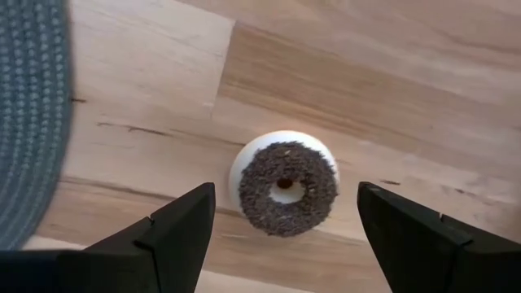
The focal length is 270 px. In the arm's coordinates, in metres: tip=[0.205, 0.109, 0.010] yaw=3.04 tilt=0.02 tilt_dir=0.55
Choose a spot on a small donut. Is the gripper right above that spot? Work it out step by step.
Small donut: at (285, 183)
Going straight down, the gripper lands at: (289, 183)
Gap right in the picture ≈ -0.002 m
Gap up in the picture ≈ -0.002 m
Picture right, in the arm's axes = (cos(yaw), sin(yaw)) = (cos(3.04), sin(3.04)) = (-0.995, 0.101)
Picture up, in the arm's axes = (-sin(yaw), cos(yaw)) = (-0.101, -0.995)
Move = gap right × picture right + gap up × picture up = -0.002 × (-0.995, 0.101) + (-0.002) × (-0.101, -0.995) = (0.002, 0.002) m
Target = tip + move = (0.205, 0.109) + (0.002, 0.002) = (0.207, 0.111) m
Distance to move = √(0.002² + 0.002²) = 0.003 m
Lined up (within 0.02 m)? 0.003 < 0.02, so yes
